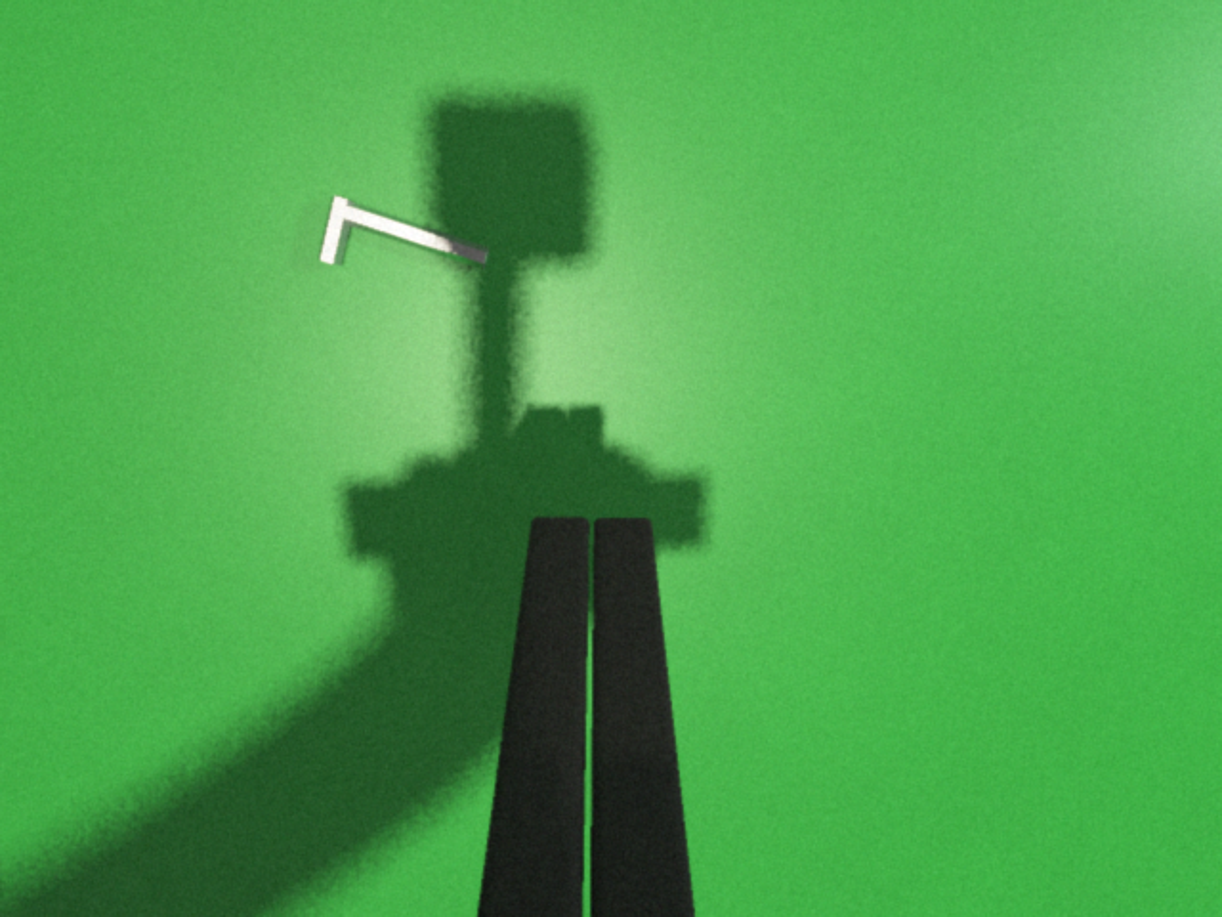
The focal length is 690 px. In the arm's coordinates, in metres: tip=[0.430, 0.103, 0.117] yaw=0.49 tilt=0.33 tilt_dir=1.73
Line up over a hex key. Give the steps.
Hex key: at (394, 232)
Spot straight below the gripper: (562, 447)
Error right in the picture ~ -0.041 m
Error up in the picture ~ 0.056 m
Picture right, in the arm's axes = (cos(yaw), sin(yaw)) = (cos(0.49), sin(0.49)) = (0.882, 0.471)
Picture up, in the arm's axes = (-sin(yaw), cos(yaw)) = (-0.471, 0.882)
Move = error right * picture right + error up * picture up = -0.041 * (0.882, 0.471) + 0.056 * (-0.471, 0.882) = (-0.063, 0.030) m
New position = tip + move = (0.430, 0.103) + (-0.063, 0.030) = (0.367, 0.133) m
Length of the move = sqrt((-0.063)**2 + 0.030**2) = 0.070 m
Already lined up (within 0.02 m)? 0.070 >= 0.02, so no
